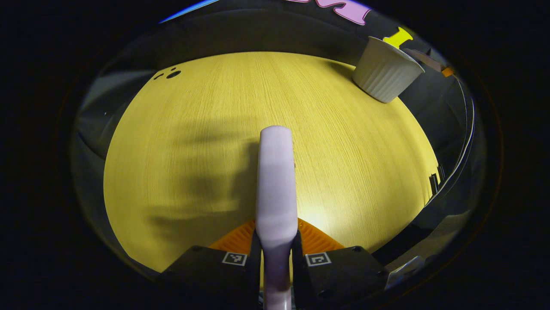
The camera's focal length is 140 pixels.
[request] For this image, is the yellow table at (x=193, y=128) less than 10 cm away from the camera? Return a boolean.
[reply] False
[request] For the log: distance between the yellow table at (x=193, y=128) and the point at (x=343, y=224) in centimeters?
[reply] 30.0
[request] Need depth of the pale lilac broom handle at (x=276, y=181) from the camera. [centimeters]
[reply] 11.9
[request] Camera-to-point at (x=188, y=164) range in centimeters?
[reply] 17.7
